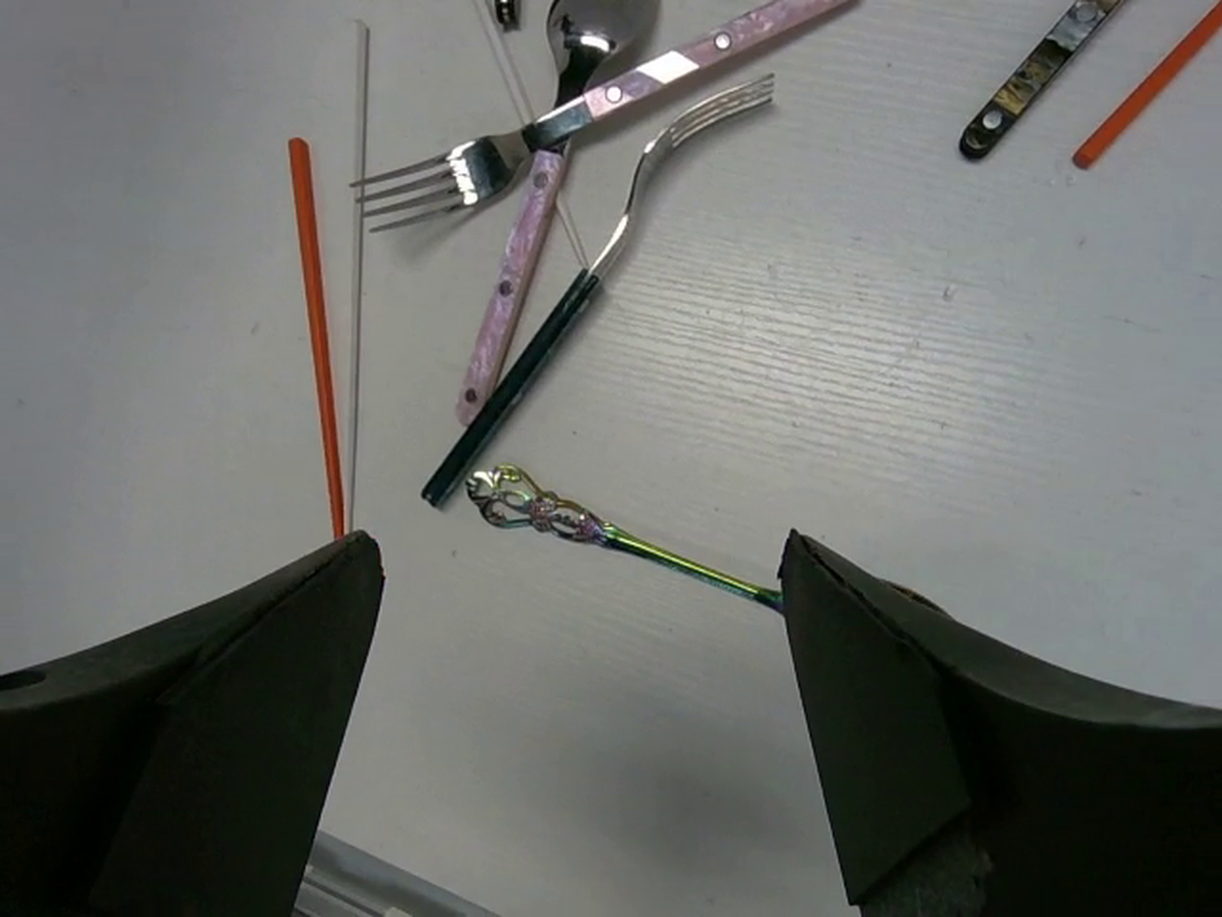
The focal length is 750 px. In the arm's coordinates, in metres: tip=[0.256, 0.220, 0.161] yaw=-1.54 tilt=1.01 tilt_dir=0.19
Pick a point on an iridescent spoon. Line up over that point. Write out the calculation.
Iridescent spoon: at (573, 520)
Going straight down, the gripper lands at: (692, 551)
Error right in the picture ≈ -0.048 m
Error up in the picture ≈ 0.012 m
Picture right, in the arm's axes = (cos(yaw), sin(yaw)) = (cos(-1.54), sin(-1.54)) = (0.031, -1.000)
Picture up, in the arm's axes = (-sin(yaw), cos(yaw)) = (1.000, 0.031)
Move = error right * picture right + error up * picture up = -0.048 * (0.031, -1.000) + 0.012 * (1.000, 0.031) = (0.011, 0.048) m
New position = tip + move = (0.256, 0.220) + (0.011, 0.048) = (0.267, 0.268) m
Distance to move = sqrt(0.011^2 + 0.048^2) = 0.049 m
Lined up before the move (within 0.02 m)? 0.049 >= 0.02, so no
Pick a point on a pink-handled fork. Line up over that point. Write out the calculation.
Pink-handled fork: at (573, 117)
Going straight down, the gripper lands at: (692, 551)
Error right in the picture ≈ -0.044 m
Error up in the picture ≈ 0.173 m
Picture right, in the arm's axes = (cos(yaw), sin(yaw)) = (cos(-1.54), sin(-1.54)) = (0.031, -1.000)
Picture up, in the arm's axes = (-sin(yaw), cos(yaw)) = (1.000, 0.031)
Move = error right * picture right + error up * picture up = -0.044 * (0.031, -1.000) + 0.173 * (1.000, 0.031) = (0.172, 0.049) m
New position = tip + move = (0.256, 0.220) + (0.172, 0.049) = (0.428, 0.269) m
Distance to move = sqrt(0.172^2 + 0.049^2) = 0.179 m
Lined up before the move (within 0.02 m)? 0.179 >= 0.02, so no
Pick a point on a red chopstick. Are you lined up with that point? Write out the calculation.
Red chopstick: at (314, 325)
Going straight down, the gripper lands at: (692, 551)
Error right in the picture ≈ -0.168 m
Error up in the picture ≈ 0.099 m
Picture right, in the arm's axes = (cos(yaw), sin(yaw)) = (cos(-1.54), sin(-1.54)) = (0.031, -1.000)
Picture up, in the arm's axes = (-sin(yaw), cos(yaw)) = (1.000, 0.031)
Move = error right * picture right + error up * picture up = -0.168 * (0.031, -1.000) + 0.099 * (1.000, 0.031) = (0.094, 0.171) m
New position = tip + move = (0.256, 0.220) + (0.094, 0.171) = (0.350, 0.391) m
Distance to move = sqrt(0.094^2 + 0.171^2) = 0.195 m
Lined up (within 0.02 m)? 0.195 >= 0.02, so no
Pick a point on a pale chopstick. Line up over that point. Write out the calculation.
Pale chopstick: at (358, 230)
Going straight down, the gripper lands at: (692, 551)
Error right in the picture ≈ -0.149 m
Error up in the picture ≈ 0.143 m
Picture right, in the arm's axes = (cos(yaw), sin(yaw)) = (cos(-1.54), sin(-1.54)) = (0.031, -1.000)
Picture up, in the arm's axes = (-sin(yaw), cos(yaw)) = (1.000, 0.031)
Move = error right * picture right + error up * picture up = -0.149 * (0.031, -1.000) + 0.143 * (1.000, 0.031) = (0.138, 0.153) m
New position = tip + move = (0.256, 0.220) + (0.138, 0.153) = (0.394, 0.373) m
Distance to move = sqrt(0.138^2 + 0.153^2) = 0.206 m
Lined up before the move (within 0.02 m)? 0.206 >= 0.02, so no
